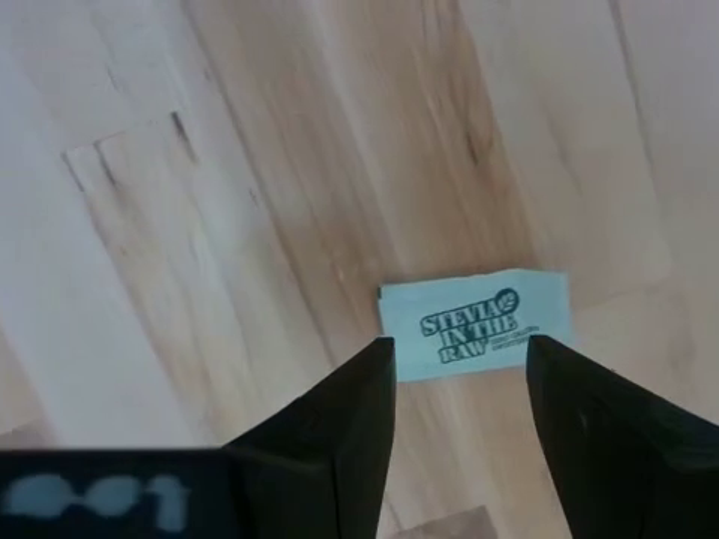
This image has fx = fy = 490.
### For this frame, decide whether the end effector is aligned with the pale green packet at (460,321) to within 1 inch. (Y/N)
Y

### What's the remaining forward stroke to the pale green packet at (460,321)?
2.0 inches

